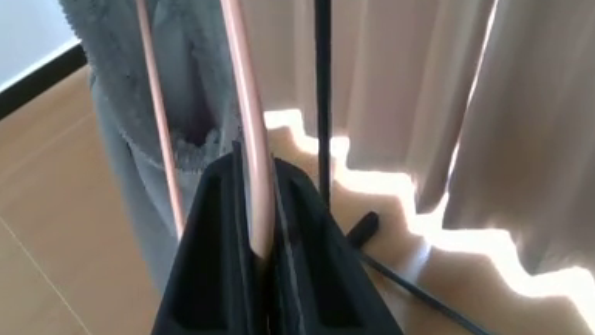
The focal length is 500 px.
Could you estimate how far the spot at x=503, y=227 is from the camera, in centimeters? 108.2 centimeters.
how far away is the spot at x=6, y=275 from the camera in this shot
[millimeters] 1194 millimeters.
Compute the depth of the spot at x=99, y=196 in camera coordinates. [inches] 51.8 inches.
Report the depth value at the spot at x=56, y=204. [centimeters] 131.8 centimeters.
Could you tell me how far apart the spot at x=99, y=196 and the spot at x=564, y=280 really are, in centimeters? 109.4 centimeters.
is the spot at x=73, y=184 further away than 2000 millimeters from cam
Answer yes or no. No.
